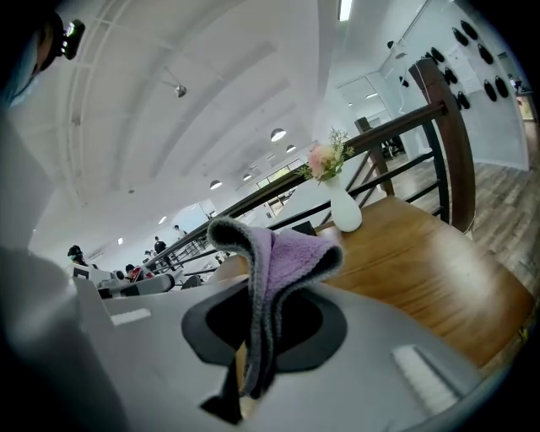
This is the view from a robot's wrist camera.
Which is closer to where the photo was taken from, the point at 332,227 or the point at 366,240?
the point at 366,240
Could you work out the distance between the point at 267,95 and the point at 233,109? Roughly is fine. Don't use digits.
one hundred twenty-one centimetres
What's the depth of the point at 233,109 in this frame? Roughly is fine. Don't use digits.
three hundred forty-two centimetres
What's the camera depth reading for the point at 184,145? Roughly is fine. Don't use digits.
three hundred eighty-nine centimetres
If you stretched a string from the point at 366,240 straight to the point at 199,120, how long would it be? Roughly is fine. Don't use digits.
four hundred ninety-one centimetres
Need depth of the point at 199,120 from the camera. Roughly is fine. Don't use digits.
three hundred twenty-four centimetres
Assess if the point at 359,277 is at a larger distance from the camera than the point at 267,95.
no
